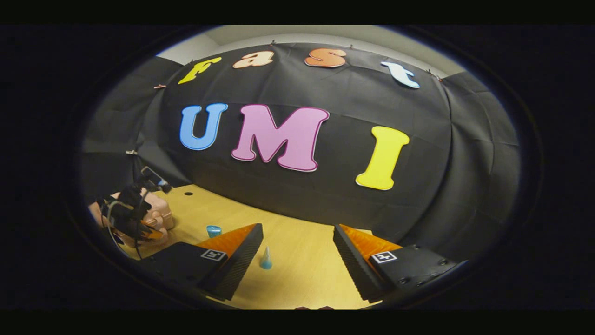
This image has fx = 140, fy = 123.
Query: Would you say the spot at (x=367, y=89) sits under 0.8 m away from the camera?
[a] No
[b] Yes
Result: b
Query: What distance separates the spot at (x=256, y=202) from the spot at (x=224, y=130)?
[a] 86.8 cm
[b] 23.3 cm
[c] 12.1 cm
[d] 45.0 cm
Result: d
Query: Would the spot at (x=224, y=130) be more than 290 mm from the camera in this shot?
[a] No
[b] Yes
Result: b
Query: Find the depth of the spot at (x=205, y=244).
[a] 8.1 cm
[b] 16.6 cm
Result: a
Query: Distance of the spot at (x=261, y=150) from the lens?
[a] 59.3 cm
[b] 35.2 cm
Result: a
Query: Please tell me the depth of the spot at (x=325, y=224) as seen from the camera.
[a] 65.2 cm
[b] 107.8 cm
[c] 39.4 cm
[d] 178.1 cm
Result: a
